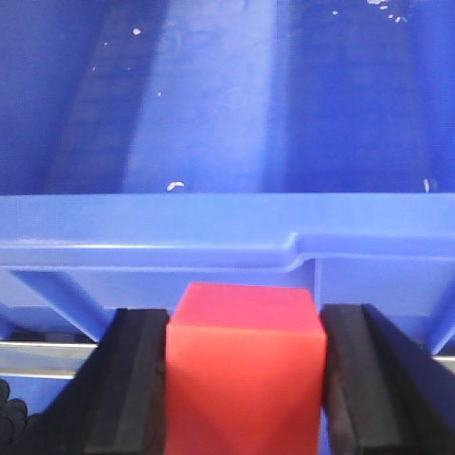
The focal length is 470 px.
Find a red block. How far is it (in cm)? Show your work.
Position in the image: (244, 364)
Edge pixels: (166, 368), (324, 370)
Span in pixels = sqrt((324 - 166)^2 + (370 - 368)^2) = 158 px
Physical span ≈ 3.3 cm
Distance from the camera = focal length * physical span / span in pixels = 470 * 3.3 / 158 = 9.8 cm
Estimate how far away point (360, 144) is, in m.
0.389
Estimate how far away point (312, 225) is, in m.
0.155
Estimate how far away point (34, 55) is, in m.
0.384
